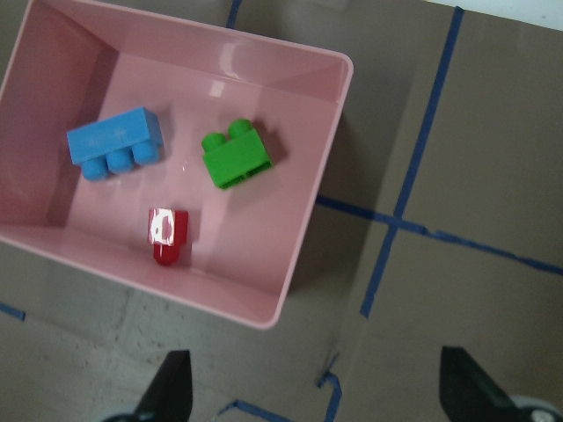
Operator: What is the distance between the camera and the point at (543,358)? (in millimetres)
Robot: 399 mm
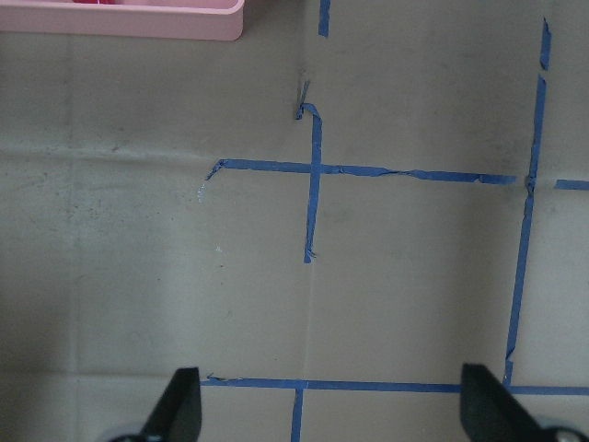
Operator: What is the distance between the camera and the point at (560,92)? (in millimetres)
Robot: 461 mm
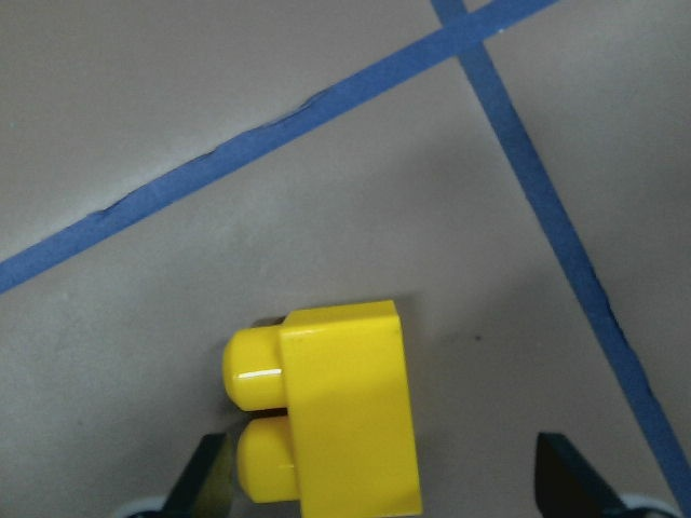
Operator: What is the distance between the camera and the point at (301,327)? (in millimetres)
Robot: 152 mm
